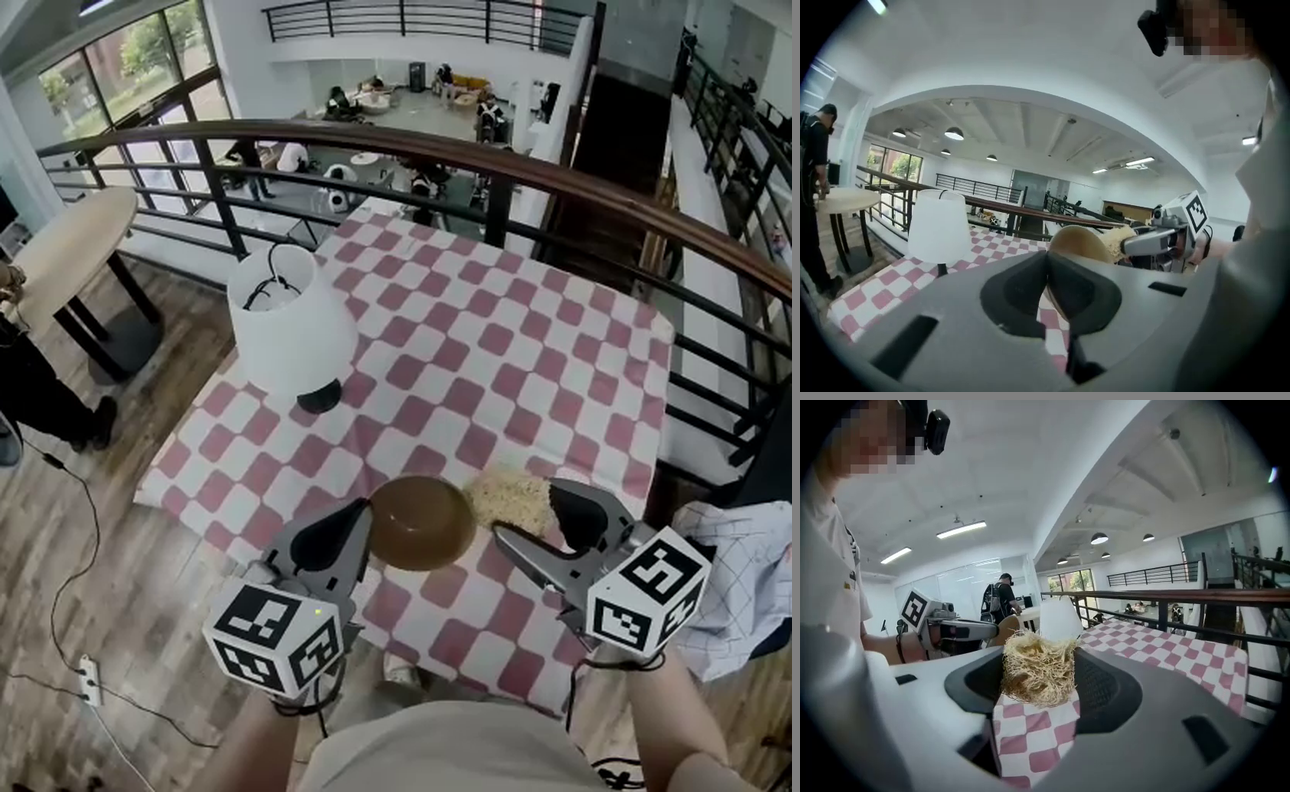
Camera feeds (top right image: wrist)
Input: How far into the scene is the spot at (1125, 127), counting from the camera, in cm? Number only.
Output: 111.7
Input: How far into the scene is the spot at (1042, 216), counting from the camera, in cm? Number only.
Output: 103.6
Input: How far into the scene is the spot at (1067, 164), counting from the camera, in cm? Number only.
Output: 566.6
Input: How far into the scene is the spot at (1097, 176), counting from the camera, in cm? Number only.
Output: 585.7
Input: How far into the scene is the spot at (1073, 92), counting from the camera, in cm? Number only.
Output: 96.5
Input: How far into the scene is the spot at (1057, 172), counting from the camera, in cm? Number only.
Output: 566.5
